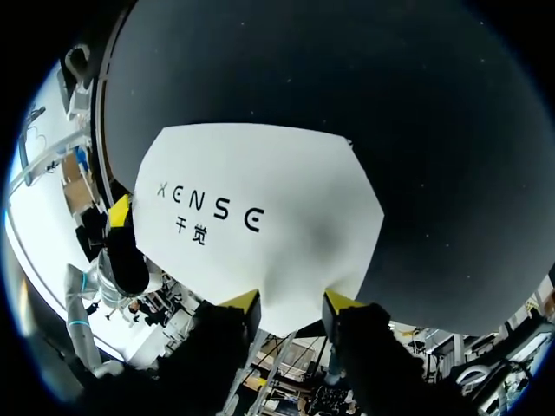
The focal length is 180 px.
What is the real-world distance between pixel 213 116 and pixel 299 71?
0.342ft

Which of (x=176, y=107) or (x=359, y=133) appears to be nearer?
(x=359, y=133)

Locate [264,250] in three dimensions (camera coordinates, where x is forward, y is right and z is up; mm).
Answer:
(133, -19, -21)

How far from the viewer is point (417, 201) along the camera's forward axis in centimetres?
13.1

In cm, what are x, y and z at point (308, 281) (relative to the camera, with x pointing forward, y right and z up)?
(12.5, 1.3, -4.3)

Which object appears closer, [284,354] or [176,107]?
[176,107]

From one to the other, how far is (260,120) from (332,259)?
136mm

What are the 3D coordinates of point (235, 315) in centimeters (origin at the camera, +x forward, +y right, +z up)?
(7.4, -2.5, -4.3)

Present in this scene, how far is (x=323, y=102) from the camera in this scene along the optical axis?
123 millimetres

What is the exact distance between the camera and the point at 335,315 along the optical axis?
7.8cm

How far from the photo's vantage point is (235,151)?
0.450 ft

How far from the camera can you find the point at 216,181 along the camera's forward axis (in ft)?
0.47

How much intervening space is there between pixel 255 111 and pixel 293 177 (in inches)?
3.29

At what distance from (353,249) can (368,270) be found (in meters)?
0.09

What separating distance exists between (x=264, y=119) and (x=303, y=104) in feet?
0.13

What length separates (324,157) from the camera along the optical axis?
0.12 m

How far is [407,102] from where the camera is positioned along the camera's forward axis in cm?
9.6

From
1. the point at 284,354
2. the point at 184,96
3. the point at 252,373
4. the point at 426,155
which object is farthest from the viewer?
the point at 252,373

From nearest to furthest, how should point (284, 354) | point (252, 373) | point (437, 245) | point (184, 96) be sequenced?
1. point (437, 245)
2. point (184, 96)
3. point (284, 354)
4. point (252, 373)

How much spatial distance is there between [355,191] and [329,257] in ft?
0.16

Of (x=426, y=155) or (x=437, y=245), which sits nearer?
(x=426, y=155)

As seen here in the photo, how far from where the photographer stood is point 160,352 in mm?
2798

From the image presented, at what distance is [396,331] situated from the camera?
4.502 feet
